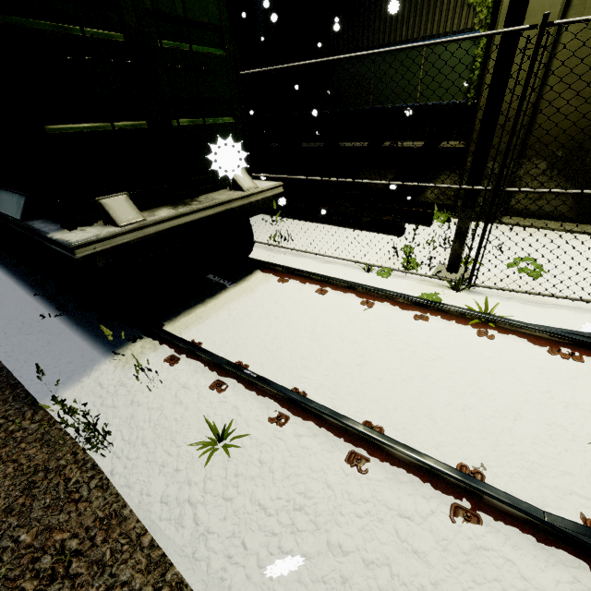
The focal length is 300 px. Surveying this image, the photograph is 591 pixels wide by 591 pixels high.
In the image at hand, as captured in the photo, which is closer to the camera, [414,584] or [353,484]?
[414,584]

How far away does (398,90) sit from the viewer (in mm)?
9047

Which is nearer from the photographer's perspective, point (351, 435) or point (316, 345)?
point (351, 435)

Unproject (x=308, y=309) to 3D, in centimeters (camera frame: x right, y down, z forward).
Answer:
(18, 19, 400)

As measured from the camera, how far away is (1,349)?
12.4 feet

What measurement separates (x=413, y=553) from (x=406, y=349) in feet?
6.10

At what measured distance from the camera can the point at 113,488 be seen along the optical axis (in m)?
2.30

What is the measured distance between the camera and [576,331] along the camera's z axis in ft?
10.1

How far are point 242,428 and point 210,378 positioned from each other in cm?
70

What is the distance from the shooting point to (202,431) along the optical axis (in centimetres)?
252

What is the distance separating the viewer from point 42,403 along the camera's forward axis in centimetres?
299

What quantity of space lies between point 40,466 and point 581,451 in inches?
167

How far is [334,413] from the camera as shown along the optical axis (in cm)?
238

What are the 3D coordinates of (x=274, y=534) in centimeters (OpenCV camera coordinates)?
(-13, 154, 191)

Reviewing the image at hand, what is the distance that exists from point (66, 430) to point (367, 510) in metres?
2.69

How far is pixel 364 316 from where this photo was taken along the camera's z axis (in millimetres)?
3791

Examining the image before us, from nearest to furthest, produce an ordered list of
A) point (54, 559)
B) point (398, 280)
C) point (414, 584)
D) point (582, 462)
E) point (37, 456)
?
point (414, 584) < point (54, 559) < point (582, 462) < point (37, 456) < point (398, 280)

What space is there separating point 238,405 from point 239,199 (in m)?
2.55

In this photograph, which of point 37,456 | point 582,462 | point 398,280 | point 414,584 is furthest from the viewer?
point 398,280

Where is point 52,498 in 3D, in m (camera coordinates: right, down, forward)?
(-1.82, 1.52, 2.21)

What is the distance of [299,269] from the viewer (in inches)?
184

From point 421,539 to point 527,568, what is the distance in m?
0.55
